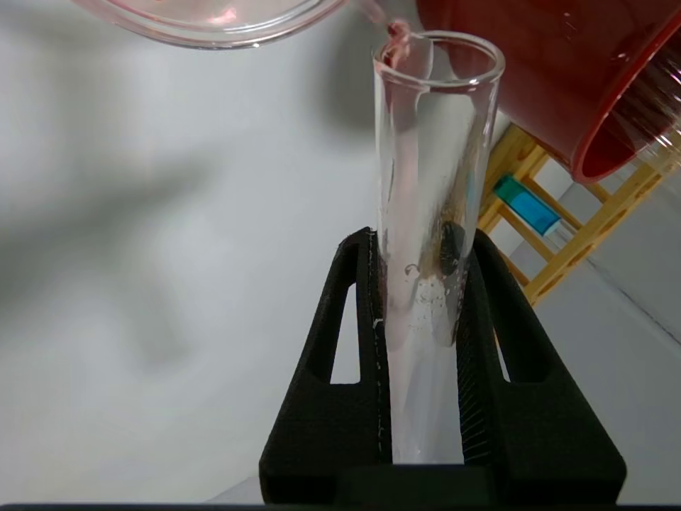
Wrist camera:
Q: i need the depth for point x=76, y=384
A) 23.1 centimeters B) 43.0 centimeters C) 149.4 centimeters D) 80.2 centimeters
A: A
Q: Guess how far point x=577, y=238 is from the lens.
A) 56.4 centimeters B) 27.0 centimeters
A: B
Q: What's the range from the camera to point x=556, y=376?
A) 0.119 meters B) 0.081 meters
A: A
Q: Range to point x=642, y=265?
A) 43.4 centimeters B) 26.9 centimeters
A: A
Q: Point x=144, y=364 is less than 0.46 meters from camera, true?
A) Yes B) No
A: A
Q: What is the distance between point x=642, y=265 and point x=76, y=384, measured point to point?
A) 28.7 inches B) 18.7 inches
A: B
